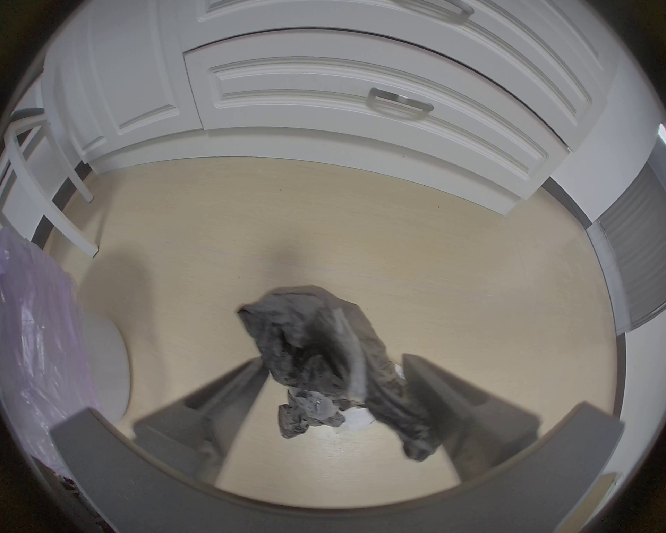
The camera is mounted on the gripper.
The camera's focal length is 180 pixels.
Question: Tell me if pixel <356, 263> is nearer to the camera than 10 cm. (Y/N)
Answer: N

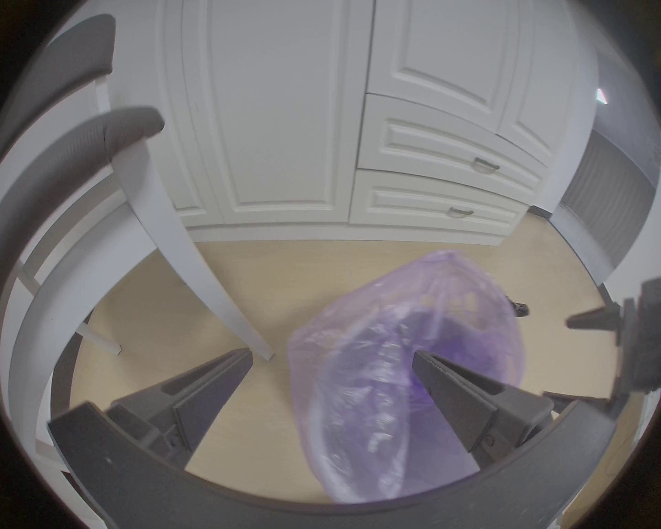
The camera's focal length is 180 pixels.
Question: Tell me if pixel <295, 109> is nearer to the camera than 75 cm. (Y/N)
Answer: Y

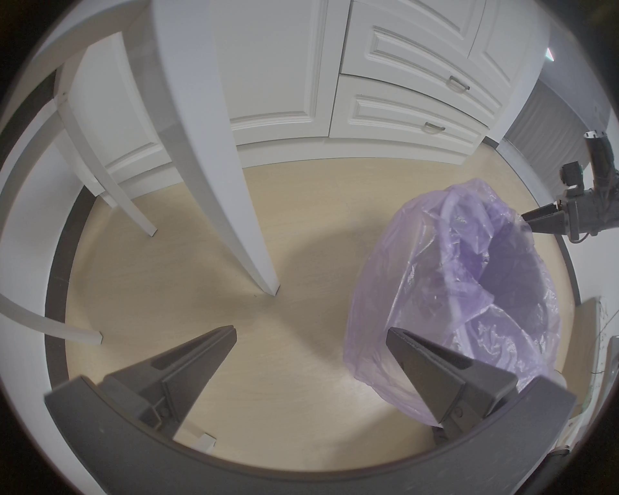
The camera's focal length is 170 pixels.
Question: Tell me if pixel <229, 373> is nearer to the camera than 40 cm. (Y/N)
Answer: Y

